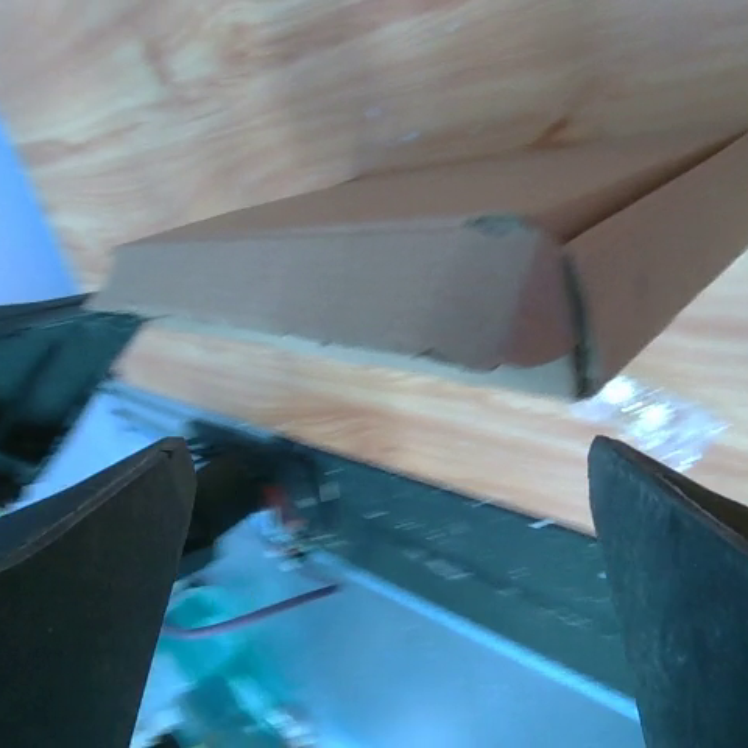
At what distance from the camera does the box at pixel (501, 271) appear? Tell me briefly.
Maybe 122mm.
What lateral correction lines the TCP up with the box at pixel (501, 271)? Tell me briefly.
Just about 26mm to the right.
